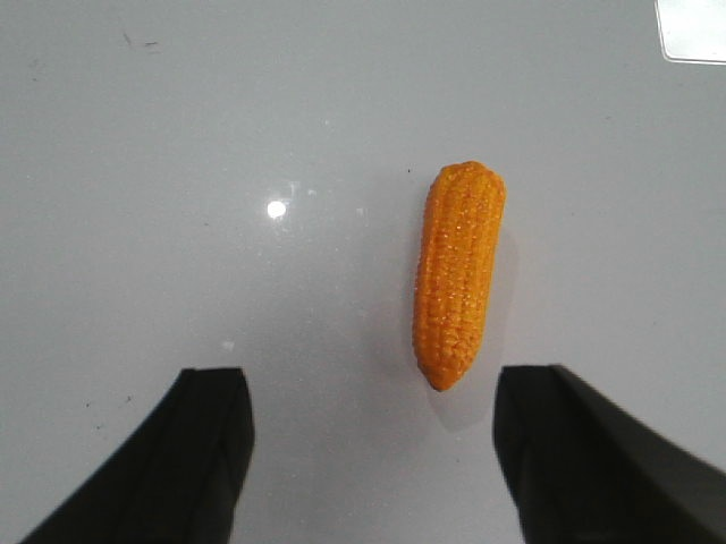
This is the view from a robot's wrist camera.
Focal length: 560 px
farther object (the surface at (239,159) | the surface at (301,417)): the surface at (239,159)
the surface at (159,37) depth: 44.7 centimetres
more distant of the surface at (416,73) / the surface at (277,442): the surface at (416,73)
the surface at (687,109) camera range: 39.0 centimetres
